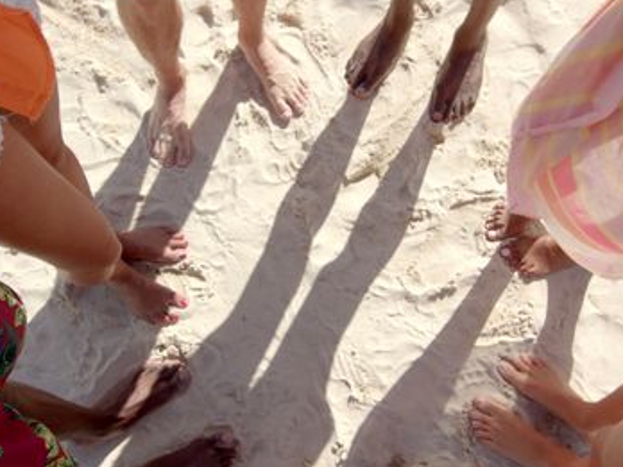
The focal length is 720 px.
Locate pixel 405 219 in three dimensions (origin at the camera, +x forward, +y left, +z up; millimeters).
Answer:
(1934, -252, 39)

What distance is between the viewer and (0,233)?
122 centimetres

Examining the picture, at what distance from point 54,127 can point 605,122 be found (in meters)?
1.08

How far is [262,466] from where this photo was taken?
5.84 feet

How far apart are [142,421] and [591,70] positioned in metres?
1.32

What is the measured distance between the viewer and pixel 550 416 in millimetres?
1791

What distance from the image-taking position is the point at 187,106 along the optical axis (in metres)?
2.03

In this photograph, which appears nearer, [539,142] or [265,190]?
[539,142]

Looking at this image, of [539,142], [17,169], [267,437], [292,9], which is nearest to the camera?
[17,169]

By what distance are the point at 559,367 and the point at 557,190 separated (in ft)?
1.95

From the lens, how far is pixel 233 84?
2087 mm

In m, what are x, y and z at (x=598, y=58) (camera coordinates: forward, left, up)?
(1.19, -0.48, 0.29)

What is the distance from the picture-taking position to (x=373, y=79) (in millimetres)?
1989

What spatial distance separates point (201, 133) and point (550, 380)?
1136 millimetres

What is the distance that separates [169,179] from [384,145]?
0.61 meters

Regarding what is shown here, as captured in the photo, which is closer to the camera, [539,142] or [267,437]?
[539,142]

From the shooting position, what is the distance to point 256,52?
201 centimetres

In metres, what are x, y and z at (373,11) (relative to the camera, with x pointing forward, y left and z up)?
(2.11, -0.18, 0.65)

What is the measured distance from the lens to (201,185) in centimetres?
201

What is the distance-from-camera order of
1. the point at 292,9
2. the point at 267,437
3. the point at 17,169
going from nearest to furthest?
1. the point at 17,169
2. the point at 267,437
3. the point at 292,9

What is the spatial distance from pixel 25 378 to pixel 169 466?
1.51ft

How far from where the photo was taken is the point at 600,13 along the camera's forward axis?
124 cm
